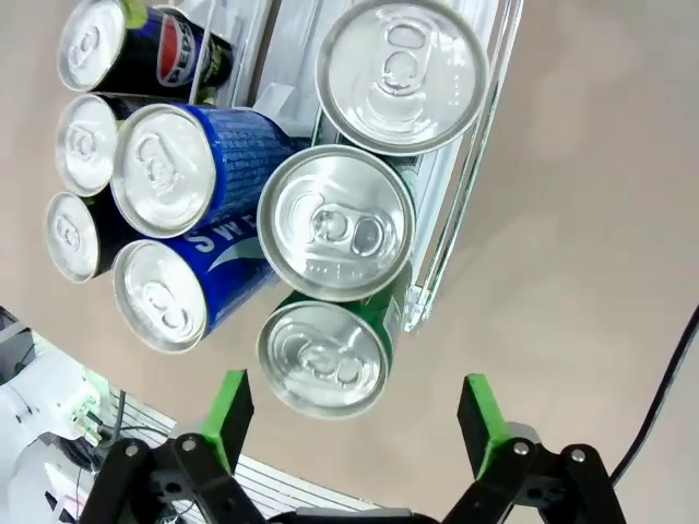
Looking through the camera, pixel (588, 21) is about 186mm away.
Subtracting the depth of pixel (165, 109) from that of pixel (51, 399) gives 386mm.
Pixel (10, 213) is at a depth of 361mm.
